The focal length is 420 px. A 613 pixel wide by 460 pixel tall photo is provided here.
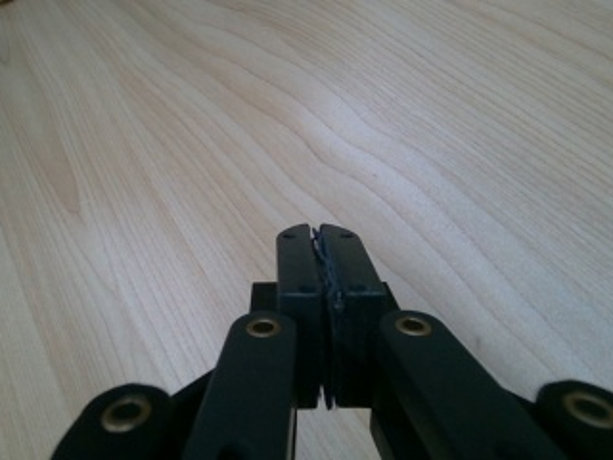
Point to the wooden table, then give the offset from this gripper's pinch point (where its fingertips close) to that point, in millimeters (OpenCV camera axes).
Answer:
(449,115), offset (61, -56, 73)

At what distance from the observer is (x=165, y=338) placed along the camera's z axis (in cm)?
16.4

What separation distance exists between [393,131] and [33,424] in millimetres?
193

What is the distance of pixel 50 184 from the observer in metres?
0.208

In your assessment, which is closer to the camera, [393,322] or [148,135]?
[393,322]

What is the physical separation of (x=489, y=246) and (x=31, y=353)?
19.3 cm

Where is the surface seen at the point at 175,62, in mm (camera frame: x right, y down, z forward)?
(-74, -95, 230)

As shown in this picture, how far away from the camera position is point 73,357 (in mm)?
167

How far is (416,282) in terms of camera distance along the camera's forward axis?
0.158 meters

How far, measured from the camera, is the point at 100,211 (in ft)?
0.643

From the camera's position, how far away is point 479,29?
0.666ft

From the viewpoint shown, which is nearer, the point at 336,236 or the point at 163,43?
the point at 336,236

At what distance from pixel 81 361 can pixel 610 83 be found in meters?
0.248

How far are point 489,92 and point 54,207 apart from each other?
0.213 m

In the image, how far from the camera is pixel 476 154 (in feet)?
0.578

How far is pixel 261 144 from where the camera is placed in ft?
0.643

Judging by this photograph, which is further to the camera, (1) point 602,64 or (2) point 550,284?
(1) point 602,64

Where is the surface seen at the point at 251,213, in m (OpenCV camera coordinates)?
(-0.024, -0.007, 0.182)
